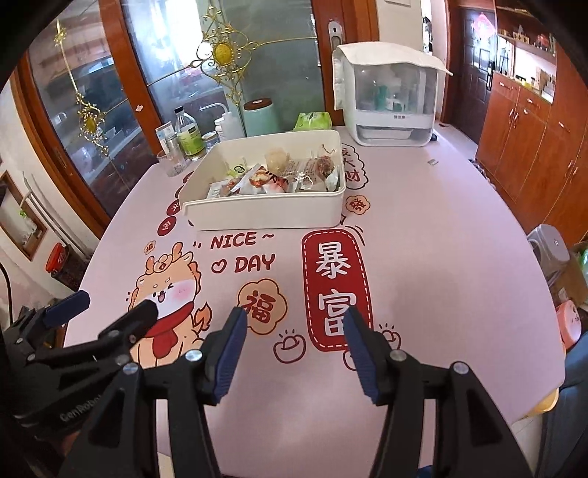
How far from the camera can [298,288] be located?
33.8cm

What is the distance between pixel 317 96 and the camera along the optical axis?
622 millimetres

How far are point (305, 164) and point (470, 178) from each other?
45.1 centimetres

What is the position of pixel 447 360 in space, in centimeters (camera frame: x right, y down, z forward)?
(21.2, 14.9, 23.4)

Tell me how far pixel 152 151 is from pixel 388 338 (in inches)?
38.12

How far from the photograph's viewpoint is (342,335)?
28.6cm

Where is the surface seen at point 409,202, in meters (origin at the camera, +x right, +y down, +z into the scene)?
(0.239, -0.106, 0.416)

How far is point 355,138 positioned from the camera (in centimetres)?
54.6

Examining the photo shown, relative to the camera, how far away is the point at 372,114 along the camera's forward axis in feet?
1.522

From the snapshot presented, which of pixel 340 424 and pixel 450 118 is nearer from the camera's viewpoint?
pixel 340 424

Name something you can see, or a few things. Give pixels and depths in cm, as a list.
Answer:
- white rectangular bin (268, 213): 37.7 cm

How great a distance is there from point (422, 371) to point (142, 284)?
48.4 centimetres

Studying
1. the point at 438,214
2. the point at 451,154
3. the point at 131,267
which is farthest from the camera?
the point at 451,154

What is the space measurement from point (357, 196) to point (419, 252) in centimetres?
17.4

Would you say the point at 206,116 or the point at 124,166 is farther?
the point at 124,166

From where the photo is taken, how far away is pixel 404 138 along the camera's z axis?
1.754 ft

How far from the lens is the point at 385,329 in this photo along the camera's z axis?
0.918 ft

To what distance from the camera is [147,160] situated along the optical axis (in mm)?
1563
